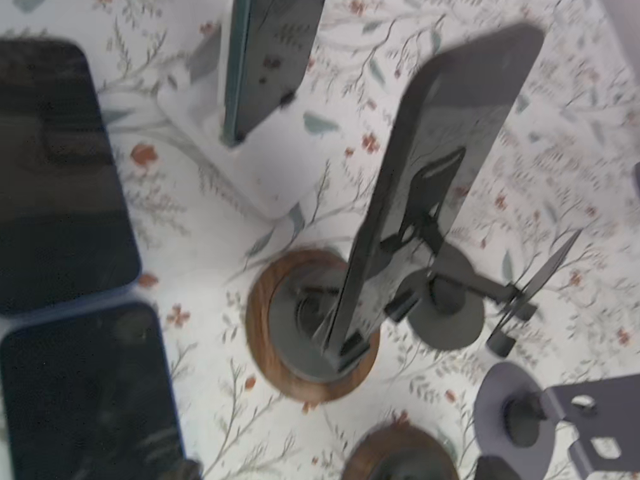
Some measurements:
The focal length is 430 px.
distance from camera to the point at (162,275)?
about 0.257 m

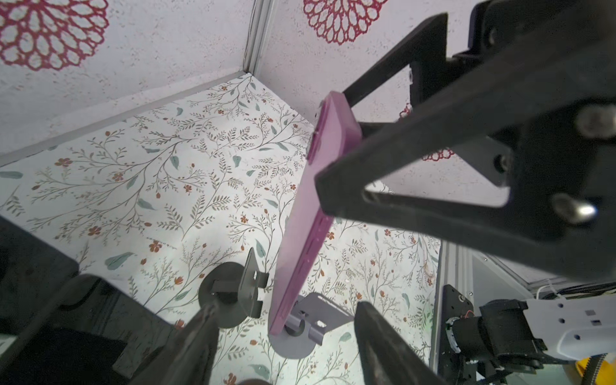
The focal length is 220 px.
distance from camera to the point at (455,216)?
about 0.070 m

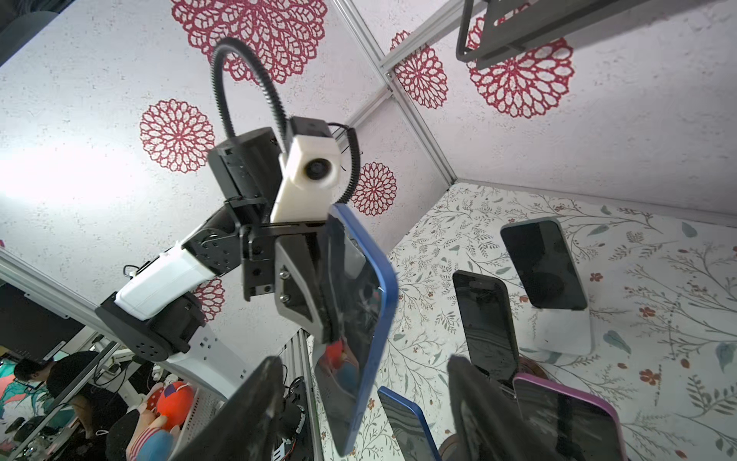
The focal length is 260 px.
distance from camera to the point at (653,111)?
about 0.365 m

